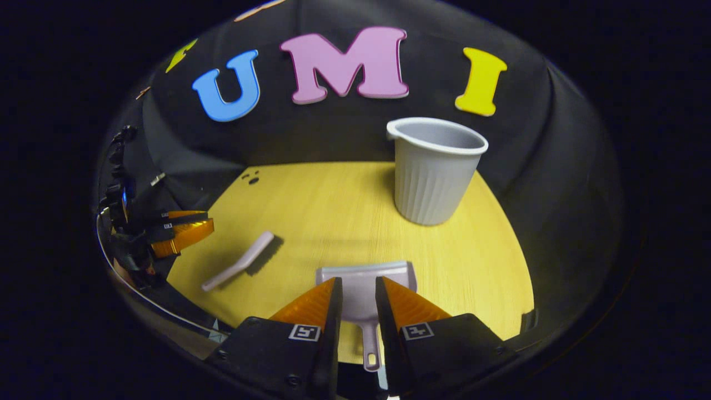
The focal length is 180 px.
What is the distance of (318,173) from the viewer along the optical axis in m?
0.651

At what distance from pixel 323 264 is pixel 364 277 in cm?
10.4

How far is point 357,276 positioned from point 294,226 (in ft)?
0.798

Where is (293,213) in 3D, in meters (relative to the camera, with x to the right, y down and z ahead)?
(-0.186, 0.029, 0.501)

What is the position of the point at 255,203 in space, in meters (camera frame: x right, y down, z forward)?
(-0.352, -0.005, 0.546)

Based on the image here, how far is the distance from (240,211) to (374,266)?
489mm

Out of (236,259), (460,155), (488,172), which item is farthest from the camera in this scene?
(488,172)

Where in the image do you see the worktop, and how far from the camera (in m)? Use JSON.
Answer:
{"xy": [311, 200], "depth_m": 0.538}

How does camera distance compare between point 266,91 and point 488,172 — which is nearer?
point 266,91

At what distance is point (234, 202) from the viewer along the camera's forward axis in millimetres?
558

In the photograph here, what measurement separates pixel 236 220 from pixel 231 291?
0.902 ft

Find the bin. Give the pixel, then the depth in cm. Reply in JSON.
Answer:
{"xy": [433, 172], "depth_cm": 30.0}

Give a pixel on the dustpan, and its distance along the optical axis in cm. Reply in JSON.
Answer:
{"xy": [364, 285], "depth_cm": 30.4}

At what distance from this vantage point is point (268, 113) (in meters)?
0.498

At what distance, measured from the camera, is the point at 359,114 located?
496 millimetres

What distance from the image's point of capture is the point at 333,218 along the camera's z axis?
1.568 feet

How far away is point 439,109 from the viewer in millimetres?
431

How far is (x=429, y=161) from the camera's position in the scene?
0.950 ft

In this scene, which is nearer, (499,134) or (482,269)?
(482,269)

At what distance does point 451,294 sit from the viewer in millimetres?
282
